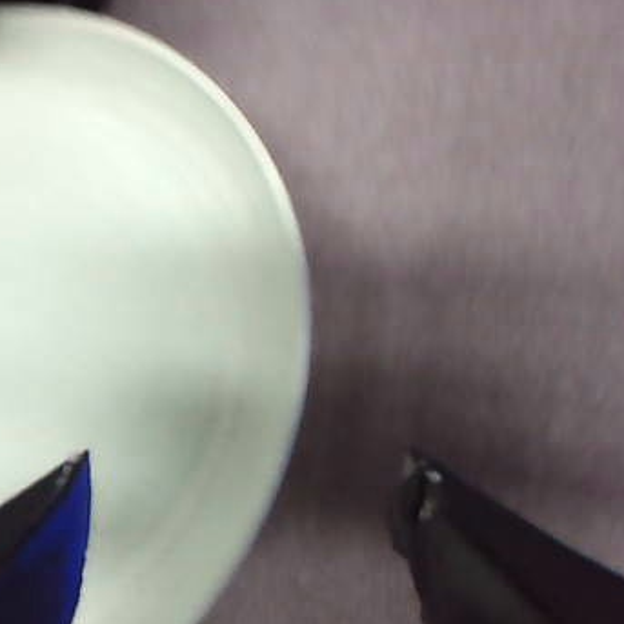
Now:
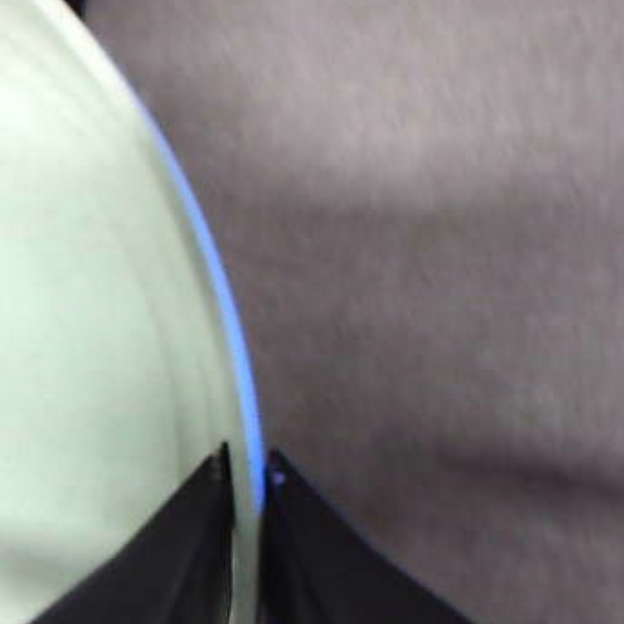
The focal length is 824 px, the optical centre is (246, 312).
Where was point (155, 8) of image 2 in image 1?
[162, 18]
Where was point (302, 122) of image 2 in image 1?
[287, 113]
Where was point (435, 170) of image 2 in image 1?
[396, 150]
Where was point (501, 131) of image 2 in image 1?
[449, 118]
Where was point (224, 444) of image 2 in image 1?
on the gripper
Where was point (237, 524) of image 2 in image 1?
on the gripper
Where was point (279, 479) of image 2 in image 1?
on the gripper
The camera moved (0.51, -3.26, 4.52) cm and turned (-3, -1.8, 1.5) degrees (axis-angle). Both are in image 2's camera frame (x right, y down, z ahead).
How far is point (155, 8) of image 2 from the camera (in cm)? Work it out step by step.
Same point in image 1: (162, 18)
Lens distortion: small
With the camera's turn undone = (162, 18) rotated by (3, 1.8, -1.5) degrees = (178, -29)
Shift in y = -29 - 8 = -37 px
Pixels from centre = -29 - 312 = -341 px
Depth = (focal length * move down - pixels from centre * move ahead) / shift = (824 * (-3.26) - (-341) * 4.52) / (-37) = (-2686.24 - (-1541.32)) / (-37) = -1144.92 / (-37) = 30.9 cm
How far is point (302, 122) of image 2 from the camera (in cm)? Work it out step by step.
Same point in image 1: (287, 113)
Lens distortion: small
With the camera's turn undone = (287, 113) rotated by (3, 1.8, -1.5) degrees = (308, 65)
Shift in y = 65 - 122 = -57 px
Pixels from centre = 65 - 312 = -247 px
Depth = (focal length * move down - pixels from centre * move ahead) / shift = (824 * (-3.26) - (-247) * 4.52) / (-57) = (-2686.24 - (-1116.44)) / (-57) = -1569.8 / (-57) = 27.5 cm
